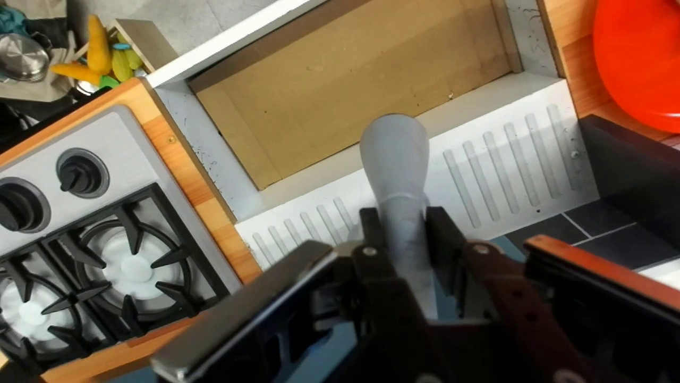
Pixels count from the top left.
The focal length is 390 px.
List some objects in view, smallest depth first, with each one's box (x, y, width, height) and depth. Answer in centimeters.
red plastic bowl: [593, 0, 87, 133]; 29.9 cm
silver gas stove: [0, 106, 241, 266]; 38.4 cm
yellow toy vegetable: [87, 14, 25, 62]; 72.6 cm
yellow toy vegetable: [112, 50, 21, 32]; 74.7 cm
yellow toy vegetable: [50, 63, 51, 24]; 75.2 cm
wooden box: [74, 19, 104, 54]; 80.2 cm

